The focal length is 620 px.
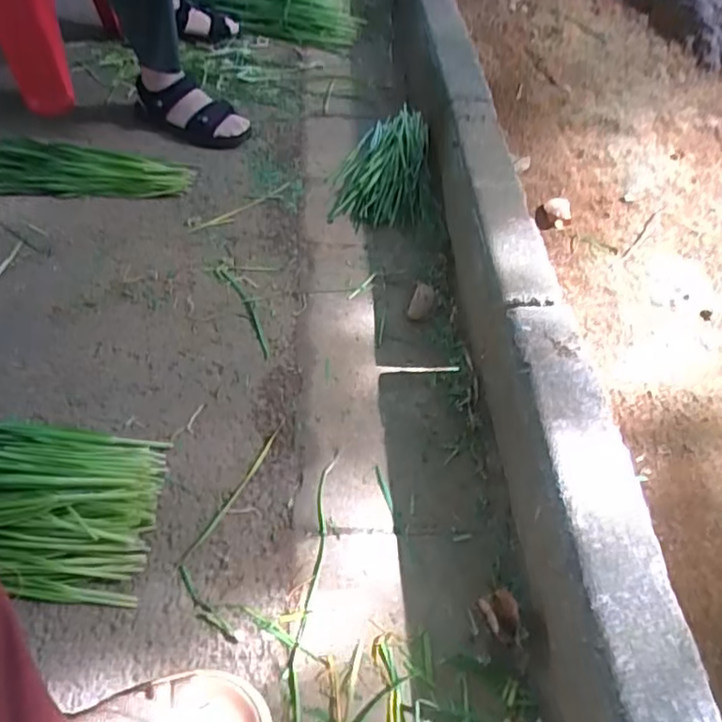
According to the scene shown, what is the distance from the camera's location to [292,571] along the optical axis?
0.668 metres

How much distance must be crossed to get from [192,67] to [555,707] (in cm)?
142.6

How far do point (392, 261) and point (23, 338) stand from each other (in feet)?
1.819

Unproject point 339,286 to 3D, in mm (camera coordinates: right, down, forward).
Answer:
(-33, -114, 950)

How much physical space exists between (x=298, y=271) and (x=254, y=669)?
1.883ft

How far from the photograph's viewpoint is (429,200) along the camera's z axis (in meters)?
1.086

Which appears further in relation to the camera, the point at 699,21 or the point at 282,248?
the point at 699,21

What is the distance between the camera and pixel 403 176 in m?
1.107

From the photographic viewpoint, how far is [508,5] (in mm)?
1547

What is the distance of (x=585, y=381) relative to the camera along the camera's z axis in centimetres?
70.9

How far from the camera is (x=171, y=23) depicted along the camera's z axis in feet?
3.896

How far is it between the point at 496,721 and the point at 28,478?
51.6 cm

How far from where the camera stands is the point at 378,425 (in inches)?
31.51

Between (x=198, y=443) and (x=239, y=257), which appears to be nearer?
(x=198, y=443)

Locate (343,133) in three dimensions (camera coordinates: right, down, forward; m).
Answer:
(-0.036, -0.454, 1.233)

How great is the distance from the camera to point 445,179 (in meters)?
1.056

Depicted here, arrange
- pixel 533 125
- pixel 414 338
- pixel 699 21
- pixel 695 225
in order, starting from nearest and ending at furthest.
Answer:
pixel 414 338
pixel 695 225
pixel 533 125
pixel 699 21

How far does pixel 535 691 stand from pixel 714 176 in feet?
3.518

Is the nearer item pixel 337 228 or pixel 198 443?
pixel 198 443

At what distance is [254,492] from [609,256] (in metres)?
0.706

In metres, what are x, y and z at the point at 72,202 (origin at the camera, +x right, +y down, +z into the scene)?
(-0.472, -0.260, 1.004)

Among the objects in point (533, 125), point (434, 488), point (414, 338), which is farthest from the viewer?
point (533, 125)

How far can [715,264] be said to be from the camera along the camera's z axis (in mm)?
1068
